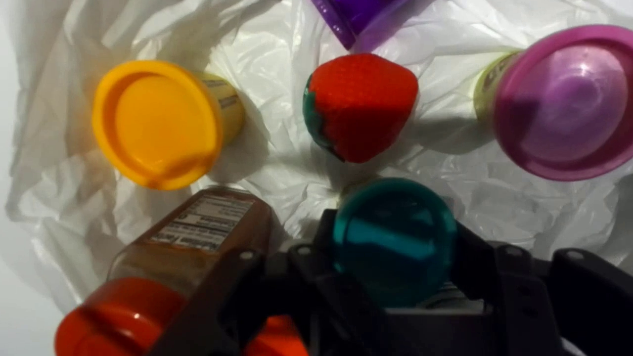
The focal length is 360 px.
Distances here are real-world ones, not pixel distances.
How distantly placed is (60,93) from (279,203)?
10.7 centimetres

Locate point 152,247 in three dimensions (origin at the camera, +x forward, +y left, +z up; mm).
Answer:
(135, 62, -25)

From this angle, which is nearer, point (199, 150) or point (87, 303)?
point (87, 303)

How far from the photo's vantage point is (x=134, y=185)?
0.157 metres

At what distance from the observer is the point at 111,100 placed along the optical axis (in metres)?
0.141

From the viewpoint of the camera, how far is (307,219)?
0.197 metres

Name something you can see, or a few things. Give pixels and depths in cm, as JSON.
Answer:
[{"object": "strawberry", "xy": [365, 106], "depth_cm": 14.3}]

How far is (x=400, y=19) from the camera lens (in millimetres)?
164

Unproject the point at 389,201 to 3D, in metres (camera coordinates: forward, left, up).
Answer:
(0.152, -0.030, -0.009)

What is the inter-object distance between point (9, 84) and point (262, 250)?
173mm

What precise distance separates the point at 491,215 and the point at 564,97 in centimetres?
7.9

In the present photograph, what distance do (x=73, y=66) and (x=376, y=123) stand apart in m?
0.114

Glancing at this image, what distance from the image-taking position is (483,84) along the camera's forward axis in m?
0.160

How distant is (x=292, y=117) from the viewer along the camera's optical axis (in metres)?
0.182

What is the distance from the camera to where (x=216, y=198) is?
0.185m

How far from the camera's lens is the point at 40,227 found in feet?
0.446

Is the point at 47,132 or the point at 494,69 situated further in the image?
the point at 494,69
